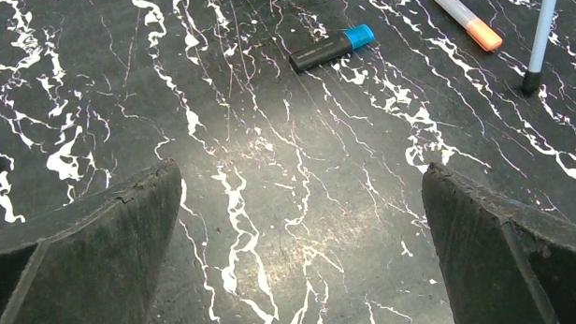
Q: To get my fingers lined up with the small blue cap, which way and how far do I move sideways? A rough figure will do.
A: right 6 centimetres
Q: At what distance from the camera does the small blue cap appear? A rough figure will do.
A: approximately 48 centimetres
